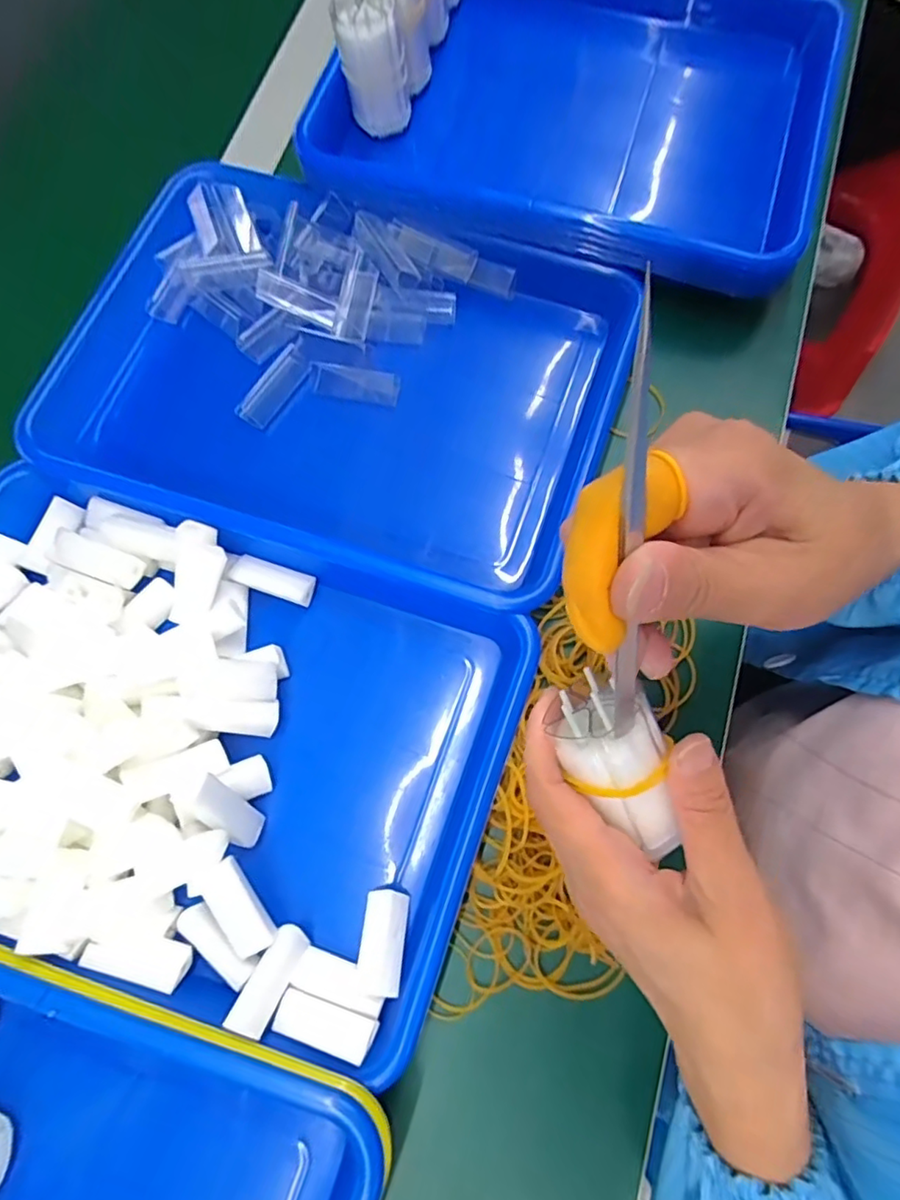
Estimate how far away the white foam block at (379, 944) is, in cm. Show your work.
Opposite edges: (389, 888), (375, 998)
Real size: about 5.4 cm
Size in the image = sqrt((389 - 375)^2 + (998 - 888)^2) = 111 px
Focal length: about 580 px
Distance = focal length * real size / size in the image = 580 * 5.4 / 111 = 28.2 cm
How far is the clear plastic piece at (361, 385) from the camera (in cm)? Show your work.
Opposite edges: (314, 377), (399, 391)
Real size: about 5.5 cm
Size in the image = sqrt((399 - 314)^2 + (391 - 377)^2) = 86 px
Distance = focal length * real size / size in the image = 580 * 5.5 / 86 = 37.1 cm
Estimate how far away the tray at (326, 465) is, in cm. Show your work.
Opposite edges: (82, 312), (601, 458)
Real size: about 34.4 cm
Size in the image = sqrt((601 - 82)^2 + (458 - 312)^2) = 539 px
Distance = focal length * real size / size in the image = 580 * 34.4 / 539 = 37.0 cm
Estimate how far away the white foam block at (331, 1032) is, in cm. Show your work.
Opposite edges: (278, 1005), (371, 1045)
Real size: about 4.7 cm
Size in the image = sqrt((371 - 278)^2 + (1045 - 1005)^2) = 101 px
Distance = focal length * real size / size in the image = 580 * 4.7 / 101 = 27.0 cm
